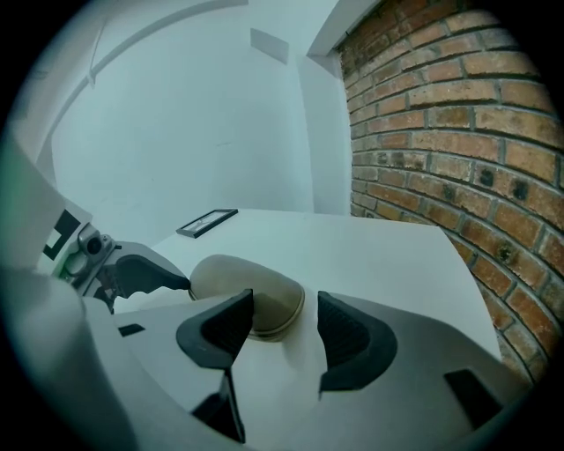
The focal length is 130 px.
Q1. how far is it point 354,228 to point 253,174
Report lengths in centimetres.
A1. 54.9 centimetres

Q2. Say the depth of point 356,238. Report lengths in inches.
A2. 10.0 inches

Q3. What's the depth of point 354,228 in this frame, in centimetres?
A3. 28.9 centimetres

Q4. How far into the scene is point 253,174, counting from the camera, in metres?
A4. 0.648 metres

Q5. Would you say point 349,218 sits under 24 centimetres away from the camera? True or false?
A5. false

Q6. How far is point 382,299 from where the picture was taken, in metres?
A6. 0.130 metres

